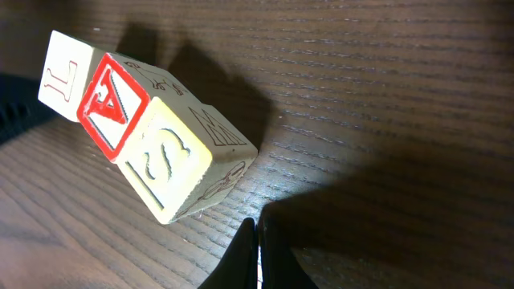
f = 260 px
(1) how much left or right till im lined up with the block @ 74,57
Solution: 7.0 centimeters to the left
(2) Camera frame question: should the TCP go up or down to point at the block @ 74,57?
Solution: Up
(3) From the fingertips, how far forward (along the gripper axis) is the block @ 74,57?
Solution: 3.2 centimeters
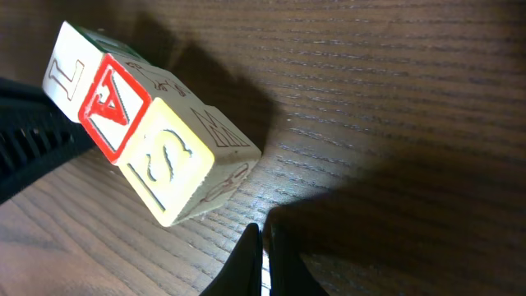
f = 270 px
(4) how much left or right till im lined up with the block @ 191,156
Solution: 2.0 centimeters to the left
(5) Camera frame question: should the TCP go up or down to point at the block @ 191,156?
Solution: Up
